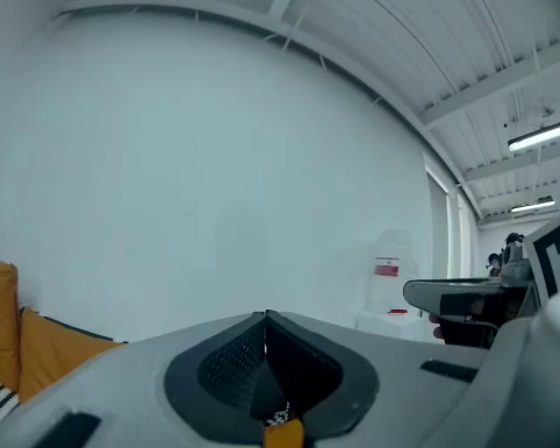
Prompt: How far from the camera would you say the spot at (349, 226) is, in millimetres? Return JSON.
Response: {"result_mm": 1045}

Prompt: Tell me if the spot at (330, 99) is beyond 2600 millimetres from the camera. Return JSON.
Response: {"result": false}

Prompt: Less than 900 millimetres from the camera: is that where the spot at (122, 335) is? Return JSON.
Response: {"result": true}

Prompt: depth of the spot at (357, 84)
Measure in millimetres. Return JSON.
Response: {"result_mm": 1431}

